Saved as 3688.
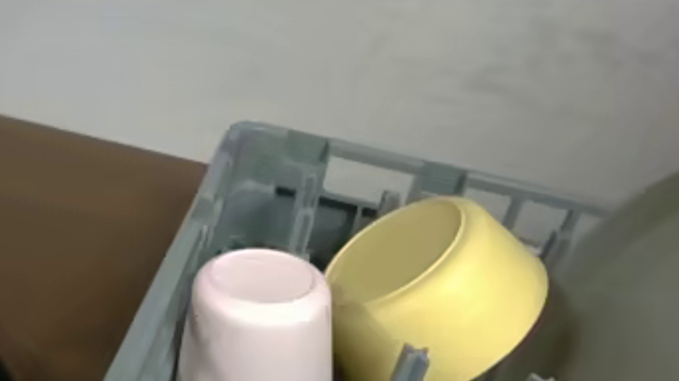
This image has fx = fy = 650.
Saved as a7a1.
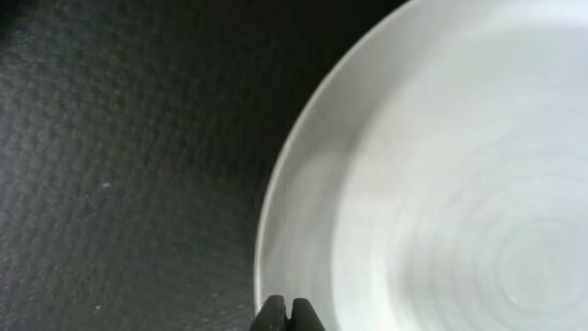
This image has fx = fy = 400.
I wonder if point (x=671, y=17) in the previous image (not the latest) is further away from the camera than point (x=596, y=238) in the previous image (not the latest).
Yes.
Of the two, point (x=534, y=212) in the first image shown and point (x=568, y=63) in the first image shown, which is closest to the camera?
Point (x=534, y=212) in the first image shown.
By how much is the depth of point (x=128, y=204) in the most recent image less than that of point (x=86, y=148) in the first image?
45.9 centimetres.
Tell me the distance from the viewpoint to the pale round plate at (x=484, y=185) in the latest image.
13.1 centimetres.
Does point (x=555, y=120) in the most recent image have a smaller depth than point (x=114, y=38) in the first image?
Yes.
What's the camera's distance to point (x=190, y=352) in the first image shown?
25.7 centimetres.
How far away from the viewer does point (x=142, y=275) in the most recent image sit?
13.6 centimetres.
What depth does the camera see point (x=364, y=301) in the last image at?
13.1 centimetres.
